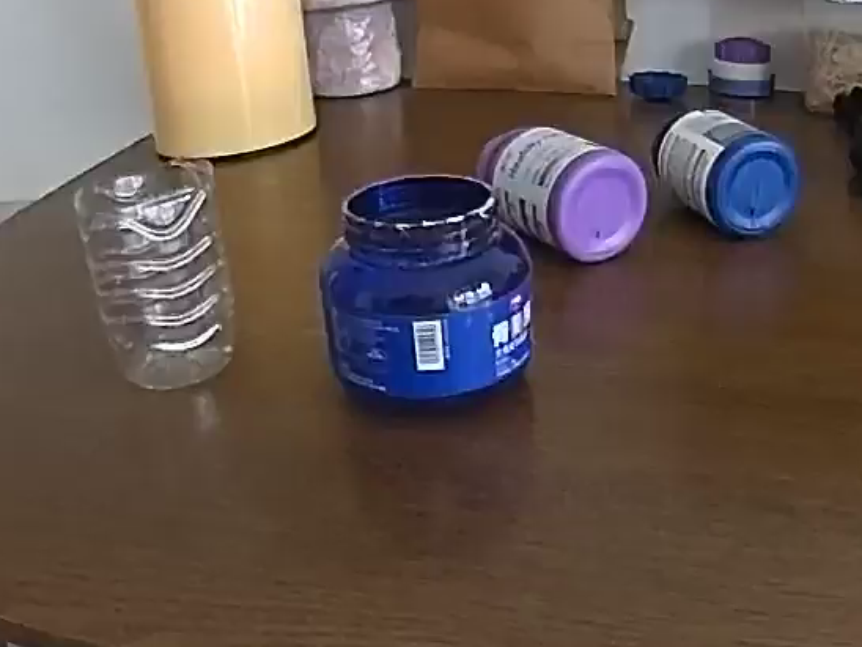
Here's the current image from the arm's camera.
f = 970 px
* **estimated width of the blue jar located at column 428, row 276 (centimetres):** 8.4
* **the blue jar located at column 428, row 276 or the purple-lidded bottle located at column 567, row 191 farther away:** purple-lidded bottle
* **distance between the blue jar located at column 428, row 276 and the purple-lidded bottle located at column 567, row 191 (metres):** 0.151
